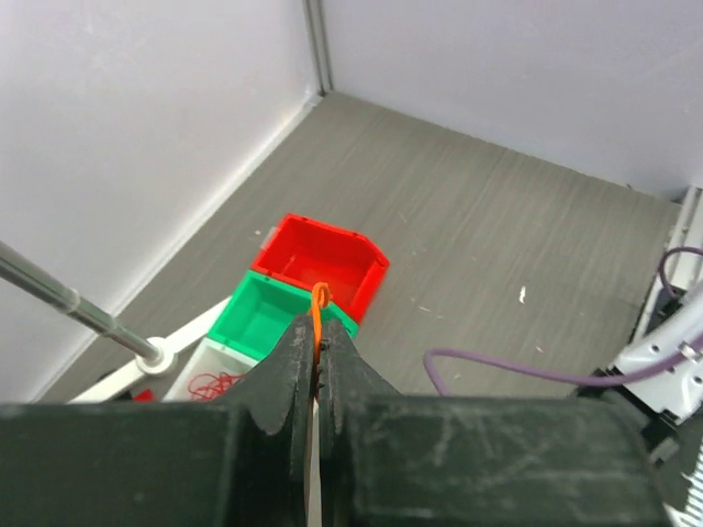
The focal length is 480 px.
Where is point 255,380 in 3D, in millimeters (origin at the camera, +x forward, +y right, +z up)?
(91, -19, -23)

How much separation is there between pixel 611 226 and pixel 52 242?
2.842 feet

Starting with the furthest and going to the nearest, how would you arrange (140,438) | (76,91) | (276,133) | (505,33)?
(276,133) > (505,33) > (76,91) > (140,438)

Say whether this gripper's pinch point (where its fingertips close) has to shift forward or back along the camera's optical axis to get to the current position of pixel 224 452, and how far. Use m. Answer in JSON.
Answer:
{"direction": "back", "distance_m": 0.113}

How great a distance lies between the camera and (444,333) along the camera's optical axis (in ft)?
2.365

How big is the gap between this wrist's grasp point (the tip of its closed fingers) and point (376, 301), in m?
0.615

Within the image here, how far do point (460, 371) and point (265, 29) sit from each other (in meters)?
0.682

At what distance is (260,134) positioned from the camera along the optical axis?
96.3 cm

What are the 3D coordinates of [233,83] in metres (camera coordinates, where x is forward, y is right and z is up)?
(0.842, -0.213, 0.323)

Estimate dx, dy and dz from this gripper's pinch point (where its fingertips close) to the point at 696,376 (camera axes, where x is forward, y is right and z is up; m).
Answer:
(0.233, 0.279, -0.069)

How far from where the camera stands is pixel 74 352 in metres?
0.755

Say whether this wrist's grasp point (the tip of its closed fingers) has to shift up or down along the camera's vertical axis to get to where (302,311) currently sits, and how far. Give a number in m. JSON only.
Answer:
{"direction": "down", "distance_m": 0.055}

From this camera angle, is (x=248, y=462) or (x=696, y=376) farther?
(x=696, y=376)

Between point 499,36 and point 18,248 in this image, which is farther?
point 499,36

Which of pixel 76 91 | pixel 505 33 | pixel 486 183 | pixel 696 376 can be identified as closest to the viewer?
pixel 696 376

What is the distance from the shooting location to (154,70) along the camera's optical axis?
690mm

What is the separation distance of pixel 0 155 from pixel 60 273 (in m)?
0.203

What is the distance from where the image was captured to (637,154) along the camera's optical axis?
820 millimetres

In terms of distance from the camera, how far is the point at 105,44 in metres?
0.609

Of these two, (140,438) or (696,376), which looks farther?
(696,376)

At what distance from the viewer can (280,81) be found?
951 mm

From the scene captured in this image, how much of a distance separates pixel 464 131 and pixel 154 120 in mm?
576

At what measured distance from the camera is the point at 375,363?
2.308 ft

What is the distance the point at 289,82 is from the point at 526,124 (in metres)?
0.472

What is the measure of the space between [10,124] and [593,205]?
870 millimetres

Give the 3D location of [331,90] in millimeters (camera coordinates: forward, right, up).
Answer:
(1073, -48, 391)

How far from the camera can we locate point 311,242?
79.3cm
